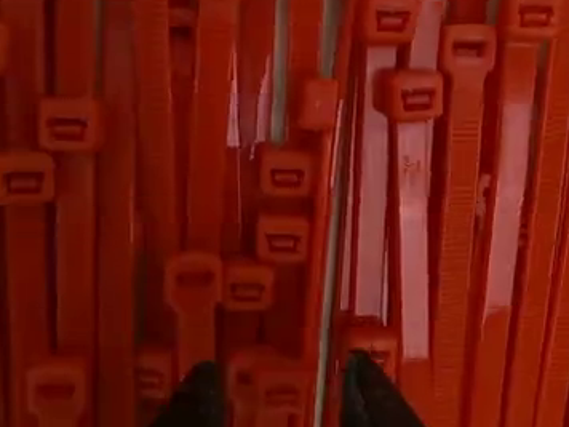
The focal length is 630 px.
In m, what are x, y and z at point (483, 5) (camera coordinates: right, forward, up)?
(0.036, 0.110, 0.038)

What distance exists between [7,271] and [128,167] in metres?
0.026

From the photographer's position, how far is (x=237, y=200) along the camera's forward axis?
108 mm

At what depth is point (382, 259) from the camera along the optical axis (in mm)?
116

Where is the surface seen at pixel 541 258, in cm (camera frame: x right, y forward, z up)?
(4.8, 11.9, -0.8)

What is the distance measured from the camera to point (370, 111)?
0.356 ft

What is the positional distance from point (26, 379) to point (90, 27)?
59 mm

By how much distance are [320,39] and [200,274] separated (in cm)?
4.5

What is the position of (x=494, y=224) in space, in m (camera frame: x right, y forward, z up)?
(0.038, 0.115, -0.002)

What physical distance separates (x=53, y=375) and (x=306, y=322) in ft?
0.140

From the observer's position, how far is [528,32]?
0.104 metres

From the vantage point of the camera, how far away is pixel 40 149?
0.322ft

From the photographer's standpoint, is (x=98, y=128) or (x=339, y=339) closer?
(x=98, y=128)

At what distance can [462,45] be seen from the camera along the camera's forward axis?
0.352 ft

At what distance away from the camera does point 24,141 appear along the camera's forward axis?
9.8 cm

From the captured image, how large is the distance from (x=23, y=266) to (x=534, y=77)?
0.093 metres

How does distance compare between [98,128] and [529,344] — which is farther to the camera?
[529,344]

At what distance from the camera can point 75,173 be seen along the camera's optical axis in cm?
10.0

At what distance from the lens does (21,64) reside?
95 millimetres

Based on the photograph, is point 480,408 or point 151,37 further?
point 480,408

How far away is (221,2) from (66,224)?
44 millimetres
